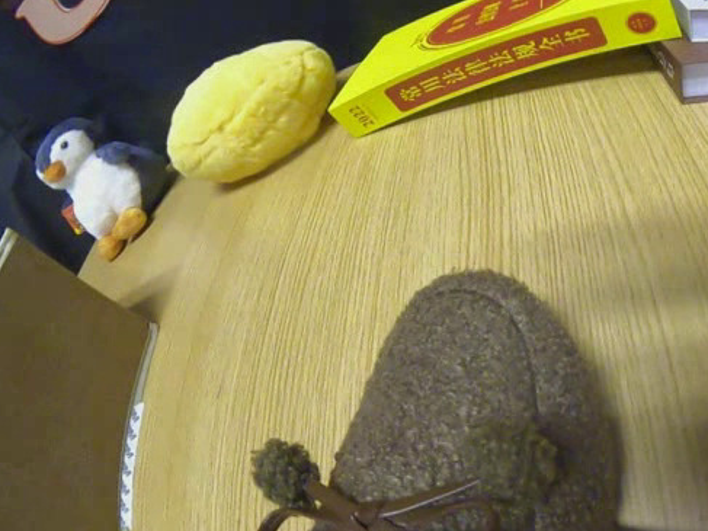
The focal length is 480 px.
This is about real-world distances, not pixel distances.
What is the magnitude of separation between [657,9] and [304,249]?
29.4 cm

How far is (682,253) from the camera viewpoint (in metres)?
0.173

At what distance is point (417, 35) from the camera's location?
0.394 meters

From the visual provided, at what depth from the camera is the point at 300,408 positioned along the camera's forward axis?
0.248 metres

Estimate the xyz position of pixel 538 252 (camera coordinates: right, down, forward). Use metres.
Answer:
(0.088, -0.009, 0.218)

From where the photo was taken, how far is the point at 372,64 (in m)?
0.398

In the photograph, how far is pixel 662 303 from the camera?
0.165 meters

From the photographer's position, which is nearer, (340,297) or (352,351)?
(352,351)

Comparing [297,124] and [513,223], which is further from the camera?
[297,124]

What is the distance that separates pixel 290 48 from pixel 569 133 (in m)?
0.279

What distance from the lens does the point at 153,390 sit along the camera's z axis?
0.361 meters

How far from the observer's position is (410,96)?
34.6 centimetres

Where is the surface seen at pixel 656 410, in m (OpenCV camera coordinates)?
(0.108, 0.060, 0.139)

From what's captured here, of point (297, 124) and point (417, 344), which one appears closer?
point (417, 344)

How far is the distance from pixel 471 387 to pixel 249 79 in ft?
1.206

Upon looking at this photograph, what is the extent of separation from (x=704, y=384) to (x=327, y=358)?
0.188m

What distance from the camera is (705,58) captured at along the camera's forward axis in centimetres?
20.2
